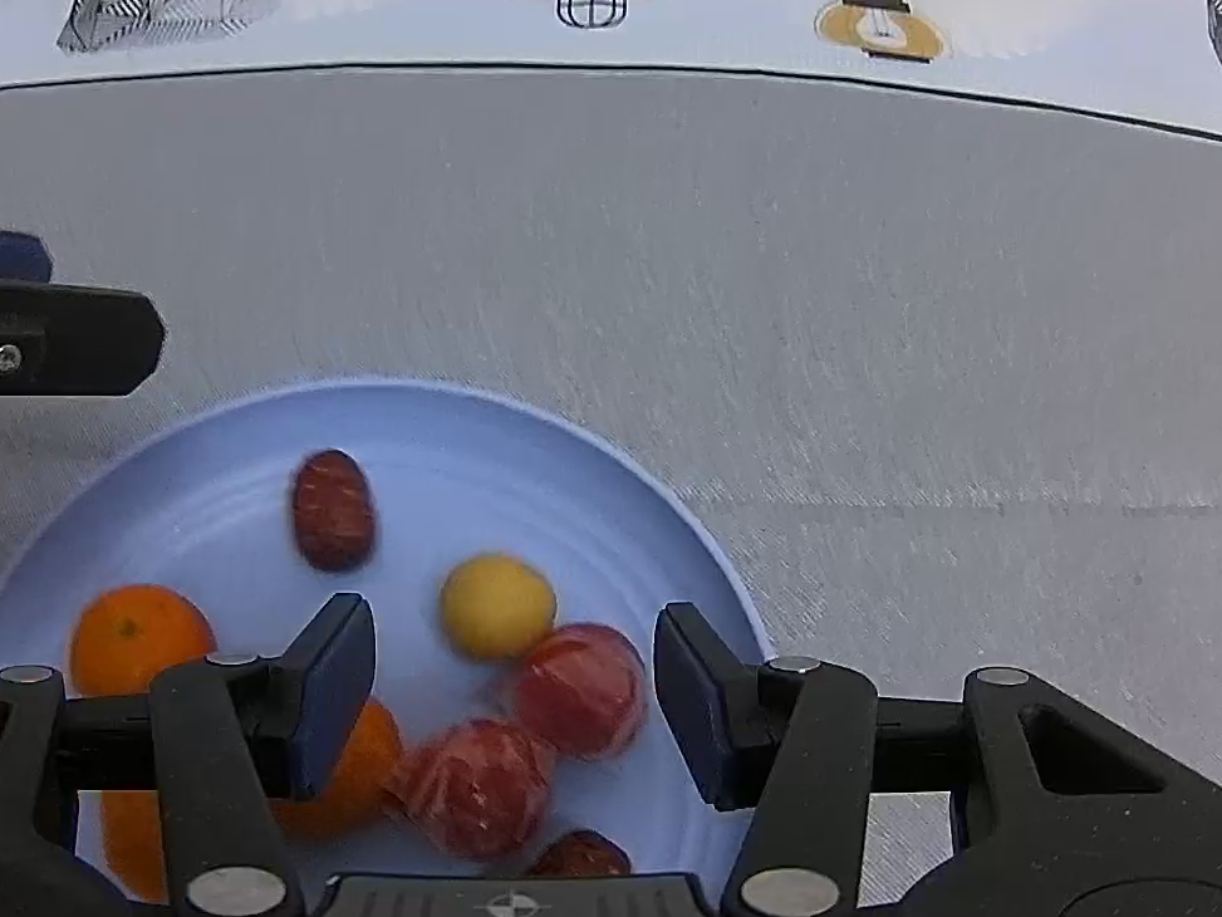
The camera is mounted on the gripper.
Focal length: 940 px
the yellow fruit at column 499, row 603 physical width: 2.8 cm.
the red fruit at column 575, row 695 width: 3.0 cm.
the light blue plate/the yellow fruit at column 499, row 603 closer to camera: The yellow fruit.
